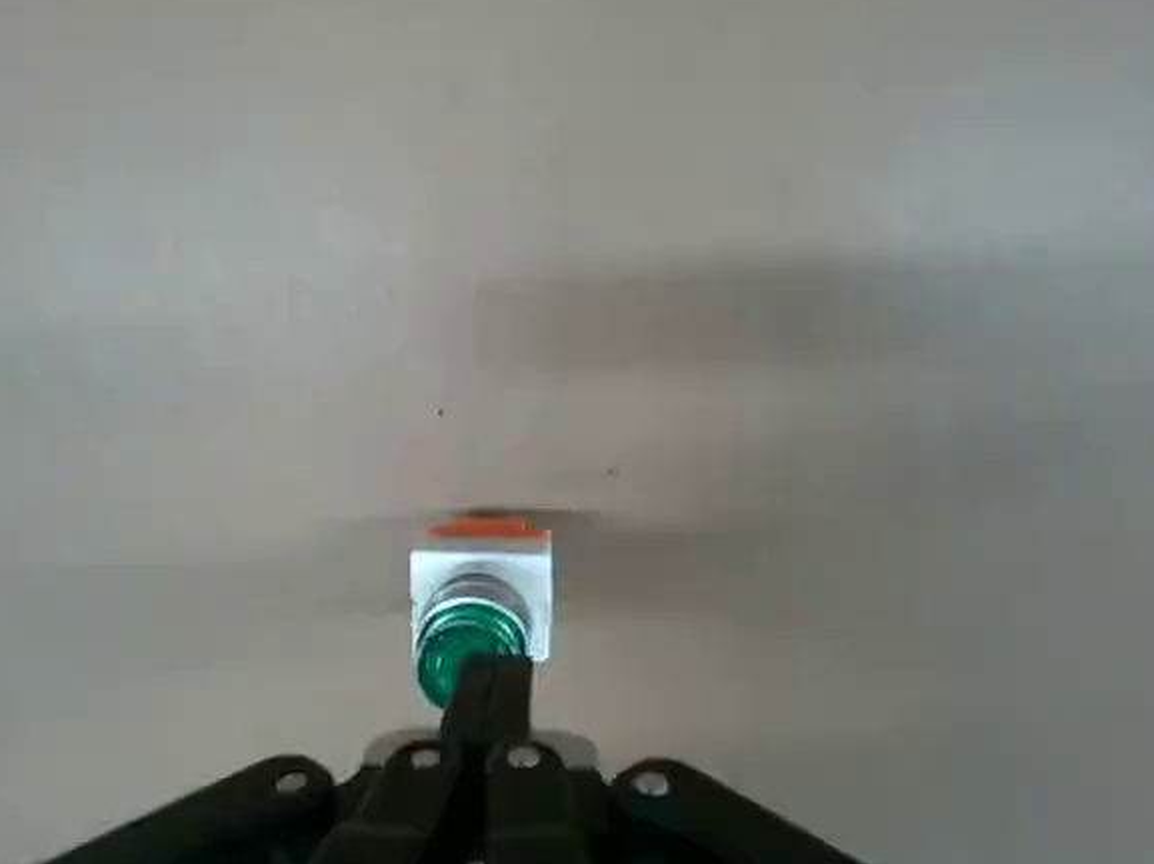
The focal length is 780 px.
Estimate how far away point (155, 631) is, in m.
0.247
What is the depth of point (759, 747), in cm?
25.4
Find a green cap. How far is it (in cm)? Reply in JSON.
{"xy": [463, 629], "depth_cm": 17.5}
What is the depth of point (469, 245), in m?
0.223
